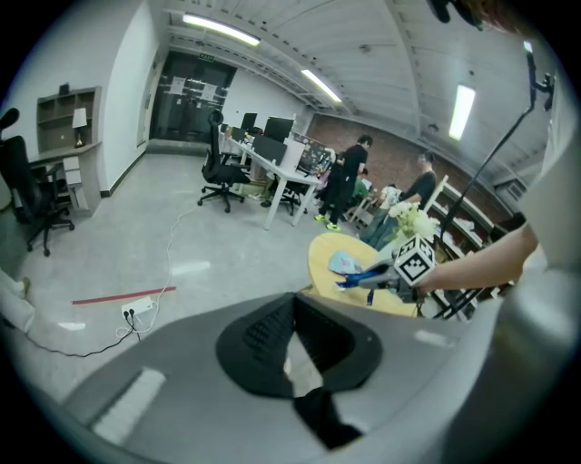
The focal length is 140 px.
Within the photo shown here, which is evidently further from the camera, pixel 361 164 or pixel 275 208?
pixel 361 164

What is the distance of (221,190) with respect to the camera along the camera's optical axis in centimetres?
170.2

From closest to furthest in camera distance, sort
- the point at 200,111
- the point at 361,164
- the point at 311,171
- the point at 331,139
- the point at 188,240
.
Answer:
the point at 188,240 < the point at 311,171 < the point at 361,164 < the point at 200,111 < the point at 331,139

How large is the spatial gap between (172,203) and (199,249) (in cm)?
81.8

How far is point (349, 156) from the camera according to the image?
202.9cm

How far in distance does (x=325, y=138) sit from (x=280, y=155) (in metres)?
3.551

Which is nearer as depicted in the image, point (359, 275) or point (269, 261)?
point (359, 275)

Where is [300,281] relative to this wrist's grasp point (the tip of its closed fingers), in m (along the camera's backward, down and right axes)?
(-1.148, 0.475, 0.086)

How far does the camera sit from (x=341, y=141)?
3551 mm

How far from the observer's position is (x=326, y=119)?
3796 mm

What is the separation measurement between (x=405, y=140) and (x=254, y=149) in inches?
138.03

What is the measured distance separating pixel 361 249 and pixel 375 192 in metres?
2.978

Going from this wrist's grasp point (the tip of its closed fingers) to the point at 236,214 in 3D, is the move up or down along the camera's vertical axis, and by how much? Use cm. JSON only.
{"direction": "up", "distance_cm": 21.1}

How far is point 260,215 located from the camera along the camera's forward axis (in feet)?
6.261

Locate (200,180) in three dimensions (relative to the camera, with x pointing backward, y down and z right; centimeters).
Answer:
(-199.2, -76.6, -150.4)

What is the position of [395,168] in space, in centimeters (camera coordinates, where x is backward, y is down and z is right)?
(-269.1, -141.7, 254.2)

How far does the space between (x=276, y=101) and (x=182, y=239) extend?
13.969ft

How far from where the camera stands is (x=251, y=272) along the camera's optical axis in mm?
1133

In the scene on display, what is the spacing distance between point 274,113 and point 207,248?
4.181m

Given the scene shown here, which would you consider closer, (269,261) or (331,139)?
(269,261)

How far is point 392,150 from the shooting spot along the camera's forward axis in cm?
266.8

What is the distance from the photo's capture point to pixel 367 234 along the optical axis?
2.353 m

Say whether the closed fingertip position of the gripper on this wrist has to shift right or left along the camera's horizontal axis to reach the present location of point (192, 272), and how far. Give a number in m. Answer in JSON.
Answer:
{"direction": "left", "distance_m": 0.756}

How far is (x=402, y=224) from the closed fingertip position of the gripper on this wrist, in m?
0.466

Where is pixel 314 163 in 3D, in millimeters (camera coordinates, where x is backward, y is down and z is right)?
(-1412, -691, 266)

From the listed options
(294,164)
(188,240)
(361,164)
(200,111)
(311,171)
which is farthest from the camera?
(200,111)

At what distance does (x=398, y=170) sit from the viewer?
265.4cm
